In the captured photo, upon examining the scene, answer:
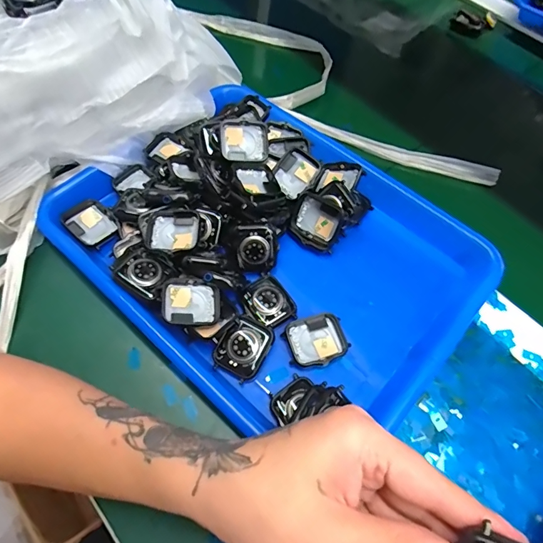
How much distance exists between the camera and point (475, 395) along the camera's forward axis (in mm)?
308

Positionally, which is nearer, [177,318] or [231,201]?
[177,318]

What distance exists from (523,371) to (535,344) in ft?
0.090

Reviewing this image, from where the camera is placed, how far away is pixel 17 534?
2.408 ft

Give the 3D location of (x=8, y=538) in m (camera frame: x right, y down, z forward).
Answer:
(-0.469, 0.476, 0.720)

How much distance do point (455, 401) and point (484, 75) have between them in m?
2.395

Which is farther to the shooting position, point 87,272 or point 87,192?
point 87,192

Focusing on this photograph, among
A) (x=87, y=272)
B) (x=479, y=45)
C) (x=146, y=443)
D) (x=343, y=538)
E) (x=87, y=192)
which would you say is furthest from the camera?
(x=479, y=45)

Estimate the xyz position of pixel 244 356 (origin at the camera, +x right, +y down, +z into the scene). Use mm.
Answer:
(-20, 63, 300)

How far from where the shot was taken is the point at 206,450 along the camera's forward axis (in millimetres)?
202

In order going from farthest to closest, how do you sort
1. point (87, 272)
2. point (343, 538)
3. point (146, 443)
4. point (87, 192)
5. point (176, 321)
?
1. point (87, 192)
2. point (87, 272)
3. point (176, 321)
4. point (146, 443)
5. point (343, 538)

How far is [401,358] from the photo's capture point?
1.041 feet

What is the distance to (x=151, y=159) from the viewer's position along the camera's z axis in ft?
1.259

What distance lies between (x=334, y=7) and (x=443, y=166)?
0.579 m

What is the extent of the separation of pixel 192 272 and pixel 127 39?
0.192m

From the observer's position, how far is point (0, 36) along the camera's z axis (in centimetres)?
28.5

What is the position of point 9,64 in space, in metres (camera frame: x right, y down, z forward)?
(-0.189, -0.149, 0.291)

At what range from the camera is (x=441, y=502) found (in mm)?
174

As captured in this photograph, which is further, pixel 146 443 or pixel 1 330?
pixel 1 330

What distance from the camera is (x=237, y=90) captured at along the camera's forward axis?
42.0cm

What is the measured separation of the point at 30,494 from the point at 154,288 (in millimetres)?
727

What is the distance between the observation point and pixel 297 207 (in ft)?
1.167

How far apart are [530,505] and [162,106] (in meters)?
0.435
